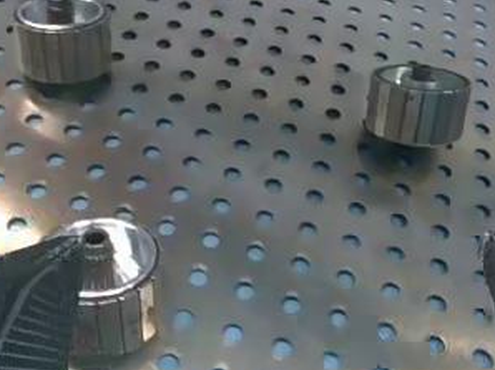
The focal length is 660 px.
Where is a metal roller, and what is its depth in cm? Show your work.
Pixel: (419, 100)
Opposite edges: (368, 95), (464, 114)
Apparent size = √((464 − 368)² + (114 − 95)²) = 98 px
Real size ≈ 3.5 cm
Depth = focal length × real size ÷ apparent size = 660 × 3.5 ÷ 98 = 23.6 cm
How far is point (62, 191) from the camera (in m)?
0.23
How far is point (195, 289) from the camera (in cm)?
20.8
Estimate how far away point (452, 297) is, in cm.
21.7
